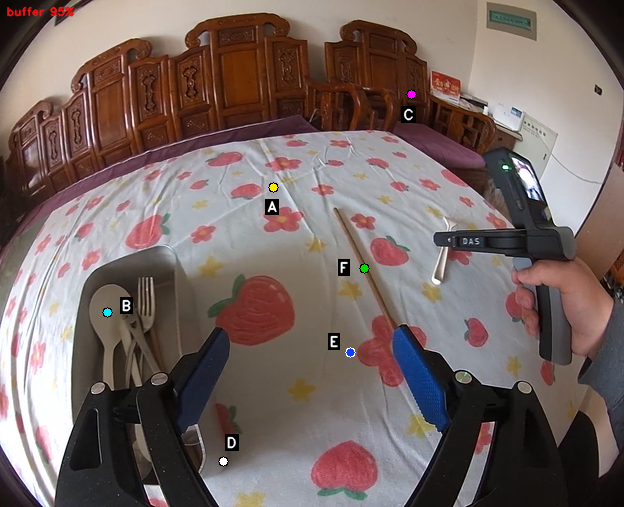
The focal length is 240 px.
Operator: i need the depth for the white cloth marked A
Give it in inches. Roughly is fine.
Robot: 15 inches
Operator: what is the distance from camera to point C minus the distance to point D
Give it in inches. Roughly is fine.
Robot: 39 inches
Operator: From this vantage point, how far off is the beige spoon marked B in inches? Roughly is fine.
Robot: 7 inches
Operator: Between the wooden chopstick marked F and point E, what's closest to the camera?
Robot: point E
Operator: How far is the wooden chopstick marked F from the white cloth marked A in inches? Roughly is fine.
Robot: 8 inches
